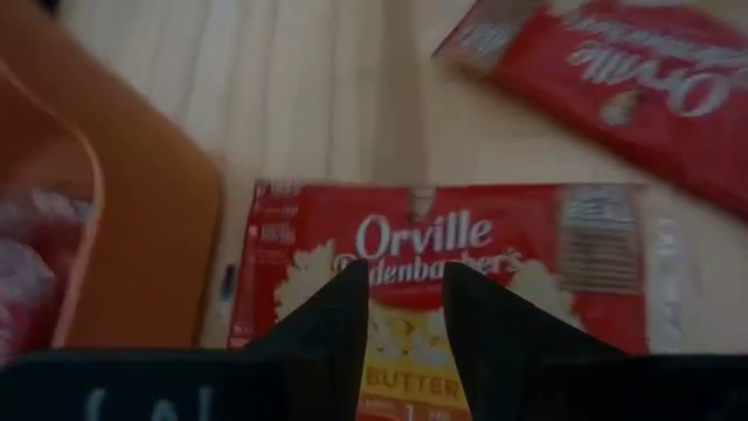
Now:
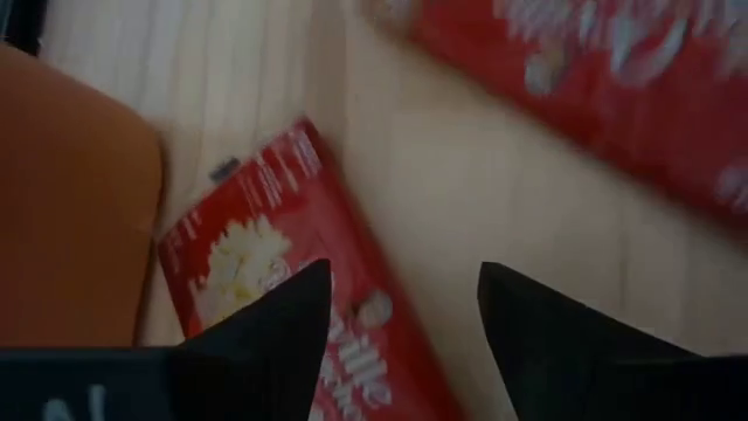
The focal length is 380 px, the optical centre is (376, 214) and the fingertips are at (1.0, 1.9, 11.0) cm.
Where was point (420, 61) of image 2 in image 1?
[496, 99]
